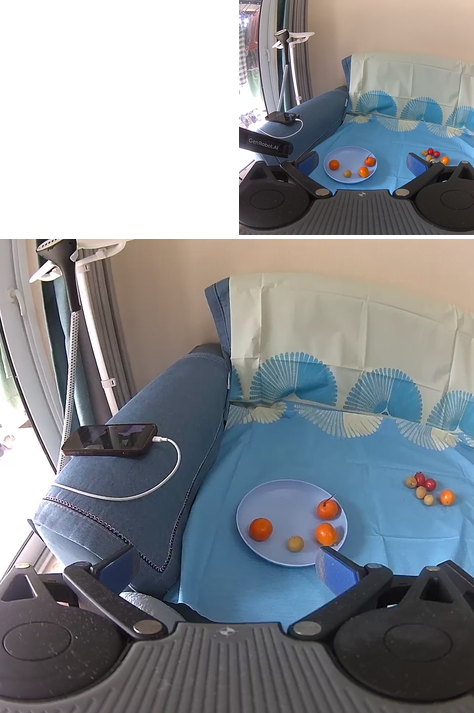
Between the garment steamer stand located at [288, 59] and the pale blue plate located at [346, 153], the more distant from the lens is the garment steamer stand.
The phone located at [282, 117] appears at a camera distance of 20.1 in.
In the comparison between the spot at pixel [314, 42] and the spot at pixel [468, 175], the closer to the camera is the spot at pixel [468, 175].
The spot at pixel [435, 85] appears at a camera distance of 27.5 in.
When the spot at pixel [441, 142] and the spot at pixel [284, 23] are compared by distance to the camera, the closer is the spot at pixel [441, 142].
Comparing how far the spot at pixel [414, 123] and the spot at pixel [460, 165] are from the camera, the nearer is the spot at pixel [460, 165].
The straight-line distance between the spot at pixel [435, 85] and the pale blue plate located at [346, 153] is 25.0 in.
